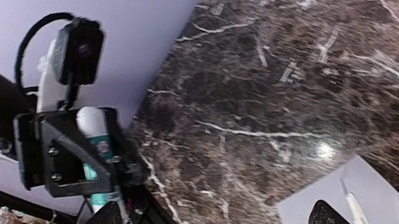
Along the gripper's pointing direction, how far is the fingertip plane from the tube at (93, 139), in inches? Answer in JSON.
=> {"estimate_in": 3.5}
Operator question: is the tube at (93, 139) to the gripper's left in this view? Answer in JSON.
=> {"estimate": true}
